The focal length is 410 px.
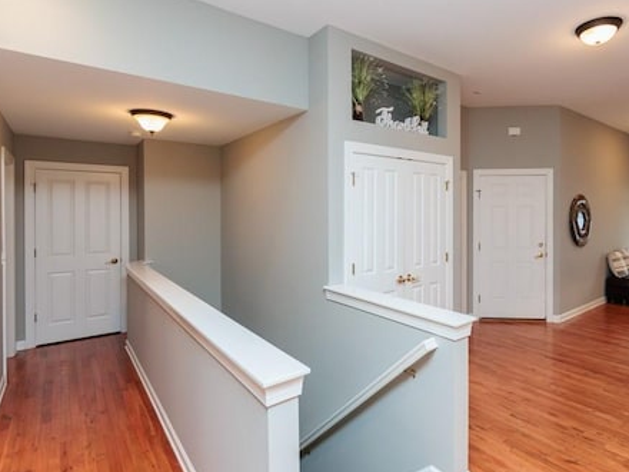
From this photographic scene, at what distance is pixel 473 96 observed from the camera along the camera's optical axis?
4.72 m

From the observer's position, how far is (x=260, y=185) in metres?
4.15

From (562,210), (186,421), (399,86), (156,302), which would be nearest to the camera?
(186,421)

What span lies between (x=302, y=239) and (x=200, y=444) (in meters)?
1.68

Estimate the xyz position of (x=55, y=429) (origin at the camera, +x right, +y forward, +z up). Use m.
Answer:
(-1.73, 3.00, -1.30)

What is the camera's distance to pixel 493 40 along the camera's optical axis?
3.19 m

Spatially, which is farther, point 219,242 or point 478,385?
point 219,242

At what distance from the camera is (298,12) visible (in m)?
2.89

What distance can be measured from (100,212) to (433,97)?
4038 millimetres

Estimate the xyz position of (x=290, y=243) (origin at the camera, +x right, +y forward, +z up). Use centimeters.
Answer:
(-19, 361, -7)

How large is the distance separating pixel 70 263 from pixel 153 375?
2398 millimetres

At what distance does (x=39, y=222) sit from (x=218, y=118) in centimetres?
260

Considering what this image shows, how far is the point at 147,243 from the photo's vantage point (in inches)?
194

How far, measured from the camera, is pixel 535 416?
9.10 ft

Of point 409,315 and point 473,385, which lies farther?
point 473,385

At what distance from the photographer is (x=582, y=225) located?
535 cm

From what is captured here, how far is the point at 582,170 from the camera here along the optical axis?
5.41 m

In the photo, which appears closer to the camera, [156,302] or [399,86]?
[156,302]

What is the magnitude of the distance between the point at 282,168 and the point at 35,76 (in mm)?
1805

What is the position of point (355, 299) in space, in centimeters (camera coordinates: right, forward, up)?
(29, 287, -44)

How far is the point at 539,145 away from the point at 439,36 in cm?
275

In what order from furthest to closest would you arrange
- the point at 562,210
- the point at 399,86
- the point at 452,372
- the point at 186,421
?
1. the point at 562,210
2. the point at 399,86
3. the point at 186,421
4. the point at 452,372

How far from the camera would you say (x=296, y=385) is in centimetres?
154
